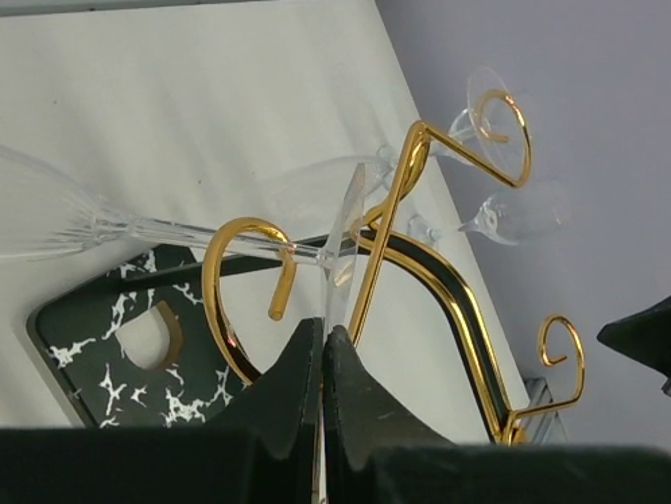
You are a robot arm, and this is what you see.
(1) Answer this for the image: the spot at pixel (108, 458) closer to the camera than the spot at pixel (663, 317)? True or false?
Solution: true
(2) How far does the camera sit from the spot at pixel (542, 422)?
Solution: 35.8 in
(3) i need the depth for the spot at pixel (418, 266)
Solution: 9.3 in
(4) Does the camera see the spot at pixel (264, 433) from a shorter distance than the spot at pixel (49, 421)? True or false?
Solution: true
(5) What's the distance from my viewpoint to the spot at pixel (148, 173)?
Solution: 17.6 in
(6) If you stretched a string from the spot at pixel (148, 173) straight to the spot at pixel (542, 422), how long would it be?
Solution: 30.9 in
